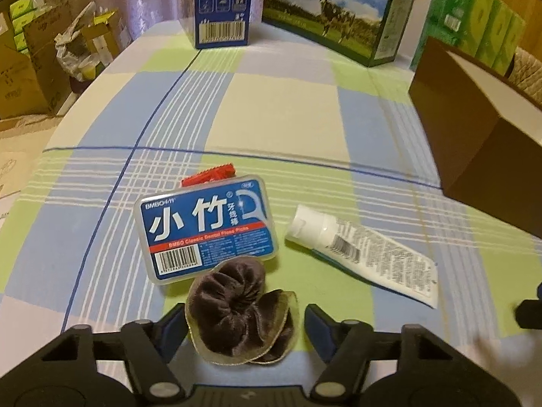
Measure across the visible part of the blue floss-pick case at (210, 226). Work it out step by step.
Physical size: about 8.2 cm
Edge pixels: (141, 243), (270, 213)
Size in pixels = sqrt((270 - 141)^2 + (243 - 213)^2) = 132 px
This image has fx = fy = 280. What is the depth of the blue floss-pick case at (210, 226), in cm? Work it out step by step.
Distance from the camera = focal length * physical size / size in pixels = 280 * 8.2 / 132 = 17.4 cm
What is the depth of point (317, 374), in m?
0.165
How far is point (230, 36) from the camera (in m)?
0.381
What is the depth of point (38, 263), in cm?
19.0
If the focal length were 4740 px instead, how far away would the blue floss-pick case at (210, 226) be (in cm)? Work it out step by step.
Distance from the camera = focal length * physical size / size in pixels = 4740 * 8.2 / 132 = 294.5 cm
